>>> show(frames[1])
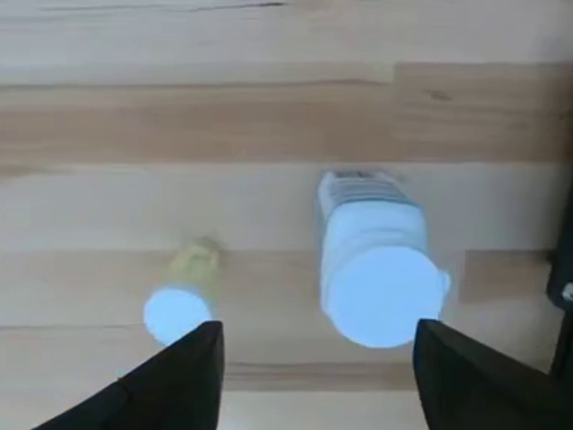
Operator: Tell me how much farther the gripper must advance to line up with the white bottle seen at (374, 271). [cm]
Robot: 4.8 cm
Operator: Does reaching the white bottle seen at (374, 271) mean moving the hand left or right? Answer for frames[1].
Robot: Right
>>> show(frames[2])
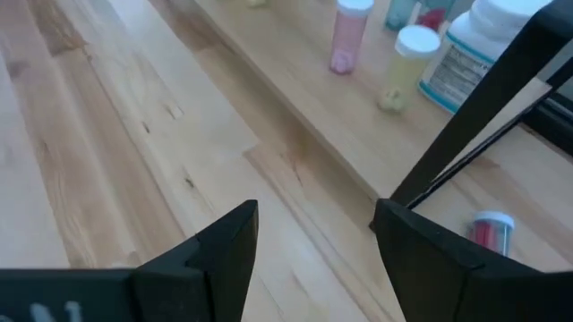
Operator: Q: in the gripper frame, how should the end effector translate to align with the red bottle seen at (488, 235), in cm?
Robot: Right by 13.6 cm; down by 6.9 cm
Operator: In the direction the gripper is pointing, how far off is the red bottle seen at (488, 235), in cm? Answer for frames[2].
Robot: 8.5 cm
